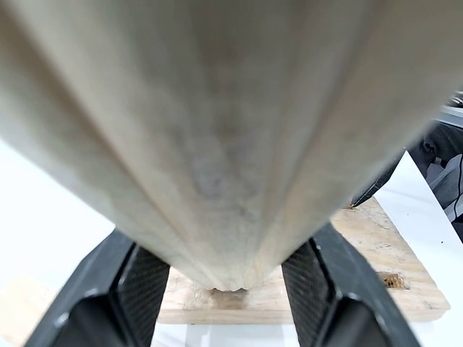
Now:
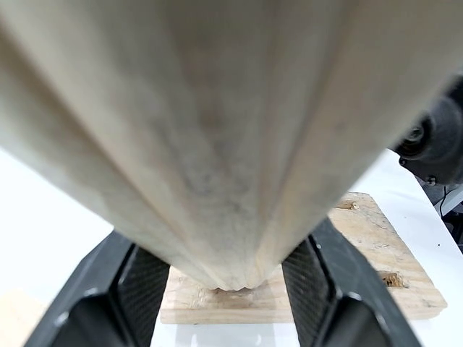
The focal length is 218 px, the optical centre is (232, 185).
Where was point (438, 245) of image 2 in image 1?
[442, 242]
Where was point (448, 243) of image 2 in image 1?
[453, 241]
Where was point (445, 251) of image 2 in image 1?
[449, 250]
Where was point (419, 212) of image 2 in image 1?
[424, 211]
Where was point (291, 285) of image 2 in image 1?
on the gripper
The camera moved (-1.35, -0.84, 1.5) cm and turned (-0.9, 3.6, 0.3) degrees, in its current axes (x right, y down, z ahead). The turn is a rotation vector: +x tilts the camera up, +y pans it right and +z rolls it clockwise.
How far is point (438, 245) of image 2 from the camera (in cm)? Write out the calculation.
Match in image 1: (442, 242)
Lens distortion: small
With the camera's turn undone = (442, 242) rotated by (0.9, -3.6, -0.3) degrees = (417, 234)
Parallax in x = 417 - 438 = -21 px
Pixels from centre = 417 - 232 = 185 px
Depth = (focal length * move right - pixels from centre * move ahead) / parallax = (218 * (-1.35) - 185 * 1.5) / (-21) = (-294.3 - 277.5) / (-21) = -571.8 / (-21) = 27.2 cm
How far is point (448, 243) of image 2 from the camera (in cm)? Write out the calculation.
Match in image 1: (453, 241)
Lens distortion: small
With the camera's turn undone = (453, 241) rotated by (0.9, -3.6, -0.3) degrees = (426, 233)
Parallax in x = 426 - 448 = -22 px
Pixels from centre = 426 - 232 = 194 px
Depth = (focal length * move right - pixels from centre * move ahead) / parallax = (218 * (-1.35) - 194 * 1.5) / (-22) = (-294.3 - 291) / (-22) = -585.3 / (-22) = 26.6 cm
